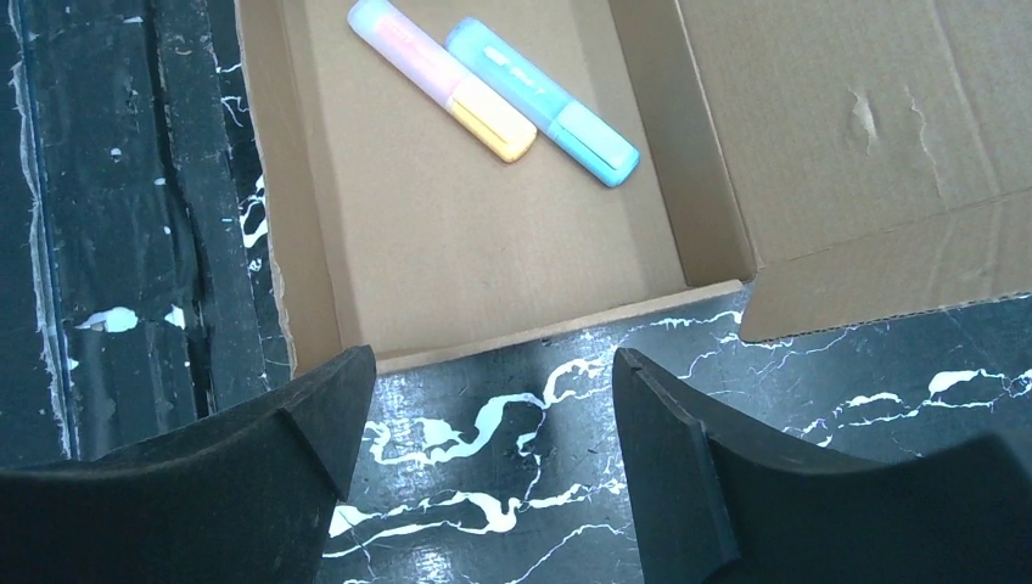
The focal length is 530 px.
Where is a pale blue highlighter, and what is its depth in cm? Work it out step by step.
Location: (560, 116)
Opposite edges: (528, 117), (556, 84)
Span in the image = √((556 - 528)² + (117 - 84)²) = 43 px
Physical span ≈ 2.2 cm
Depth = focal length × physical span / span in the image = 530 × 2.2 / 43 = 27.1 cm
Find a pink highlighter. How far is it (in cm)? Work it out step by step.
Location: (475, 104)
Opposite edges: (427, 93), (455, 59)
Span in the image = √((455 - 427)² + (93 - 59)²) = 44 px
Physical span ≈ 2.2 cm
Depth = focal length × physical span / span in the image = 530 × 2.2 / 44 = 26.5 cm
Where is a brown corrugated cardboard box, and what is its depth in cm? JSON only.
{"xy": [825, 118], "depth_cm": 18.7}
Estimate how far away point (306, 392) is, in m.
0.10
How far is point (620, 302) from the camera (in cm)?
26.8
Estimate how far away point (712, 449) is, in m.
0.08
